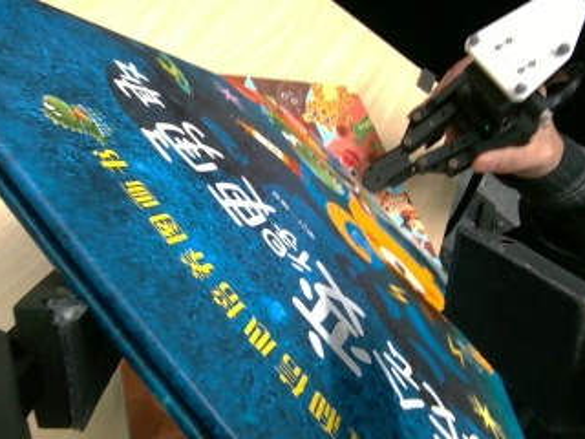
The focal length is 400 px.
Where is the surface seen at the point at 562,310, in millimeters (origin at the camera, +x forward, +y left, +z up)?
(75, -48, -16)

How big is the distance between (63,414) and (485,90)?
31.8 centimetres

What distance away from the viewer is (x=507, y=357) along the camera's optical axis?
0.287 ft

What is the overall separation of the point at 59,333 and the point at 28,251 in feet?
0.704

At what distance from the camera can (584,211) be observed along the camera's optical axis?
1.284 ft

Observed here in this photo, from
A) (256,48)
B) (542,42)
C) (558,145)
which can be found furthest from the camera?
(256,48)

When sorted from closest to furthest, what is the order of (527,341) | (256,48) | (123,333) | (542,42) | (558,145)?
(123,333)
(527,341)
(542,42)
(558,145)
(256,48)

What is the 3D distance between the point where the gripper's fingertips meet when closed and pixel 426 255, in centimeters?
24.5

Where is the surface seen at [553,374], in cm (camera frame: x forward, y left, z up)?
(7.7, -4.8, -2.9)

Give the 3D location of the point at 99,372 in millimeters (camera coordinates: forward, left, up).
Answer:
(69, 35, -28)

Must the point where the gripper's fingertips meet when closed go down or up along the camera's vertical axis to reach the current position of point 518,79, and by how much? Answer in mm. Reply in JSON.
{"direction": "up", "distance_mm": 94}

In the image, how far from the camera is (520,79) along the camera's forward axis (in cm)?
25.4

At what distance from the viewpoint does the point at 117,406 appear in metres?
0.218

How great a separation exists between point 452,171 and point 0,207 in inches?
12.42

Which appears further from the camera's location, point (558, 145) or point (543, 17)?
point (558, 145)

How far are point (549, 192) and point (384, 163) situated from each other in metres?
0.174

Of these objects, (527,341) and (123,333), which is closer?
(123,333)

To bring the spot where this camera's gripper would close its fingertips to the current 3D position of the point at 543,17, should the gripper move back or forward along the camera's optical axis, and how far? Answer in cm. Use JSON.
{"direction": "forward", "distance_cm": 14.1}

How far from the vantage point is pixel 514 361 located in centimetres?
8.6

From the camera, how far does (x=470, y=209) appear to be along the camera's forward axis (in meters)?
1.593

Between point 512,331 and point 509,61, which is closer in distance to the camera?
point 512,331

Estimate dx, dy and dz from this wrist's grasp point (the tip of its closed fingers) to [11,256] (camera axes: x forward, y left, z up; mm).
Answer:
(112, 170, -15)

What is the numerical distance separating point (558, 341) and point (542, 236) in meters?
0.443

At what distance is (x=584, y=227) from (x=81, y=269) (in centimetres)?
46.7

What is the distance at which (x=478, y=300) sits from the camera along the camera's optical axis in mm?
96

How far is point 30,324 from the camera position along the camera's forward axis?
0.059 m

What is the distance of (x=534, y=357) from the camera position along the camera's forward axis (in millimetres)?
81
